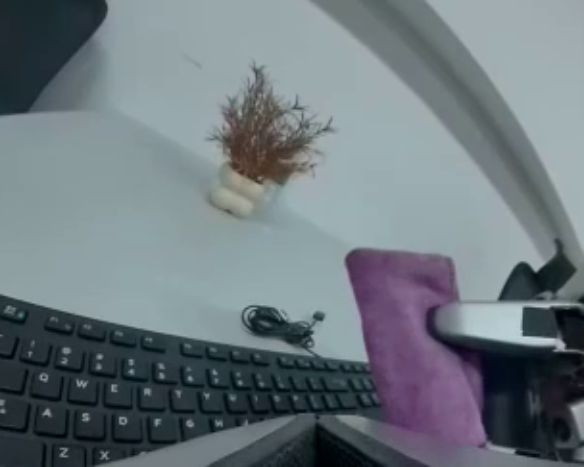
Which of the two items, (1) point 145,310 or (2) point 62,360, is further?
(1) point 145,310

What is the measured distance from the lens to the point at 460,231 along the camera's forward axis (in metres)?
1.10

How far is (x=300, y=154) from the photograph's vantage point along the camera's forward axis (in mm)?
563

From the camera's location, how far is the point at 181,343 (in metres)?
0.19

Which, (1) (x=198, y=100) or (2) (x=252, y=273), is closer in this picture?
(2) (x=252, y=273)

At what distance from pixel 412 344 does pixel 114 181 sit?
424 mm

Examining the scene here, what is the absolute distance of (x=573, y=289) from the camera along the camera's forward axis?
16.5cm

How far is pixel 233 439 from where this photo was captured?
0.07 metres

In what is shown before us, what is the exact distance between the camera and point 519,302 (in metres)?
0.14

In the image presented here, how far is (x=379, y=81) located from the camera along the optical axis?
33.60 inches

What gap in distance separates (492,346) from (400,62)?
0.96m

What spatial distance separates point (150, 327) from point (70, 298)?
63 millimetres

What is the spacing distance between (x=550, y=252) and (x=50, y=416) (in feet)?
6.32

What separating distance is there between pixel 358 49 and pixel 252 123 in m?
0.54

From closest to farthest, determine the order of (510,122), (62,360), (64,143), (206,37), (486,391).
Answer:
(62,360) < (486,391) < (64,143) < (206,37) < (510,122)

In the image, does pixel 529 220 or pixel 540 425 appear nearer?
pixel 540 425

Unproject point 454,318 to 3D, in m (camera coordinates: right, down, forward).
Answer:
(0.098, 0.049, 0.155)

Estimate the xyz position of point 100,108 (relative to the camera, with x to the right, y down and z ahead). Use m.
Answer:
(-0.544, -0.371, 0.739)

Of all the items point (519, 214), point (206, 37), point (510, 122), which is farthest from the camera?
point (519, 214)

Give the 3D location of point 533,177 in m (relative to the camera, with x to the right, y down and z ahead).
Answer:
(1.001, -0.266, 1.002)

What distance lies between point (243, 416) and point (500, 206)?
134.2 cm

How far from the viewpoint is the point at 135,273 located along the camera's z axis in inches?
9.77

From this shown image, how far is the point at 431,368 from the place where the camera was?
147mm
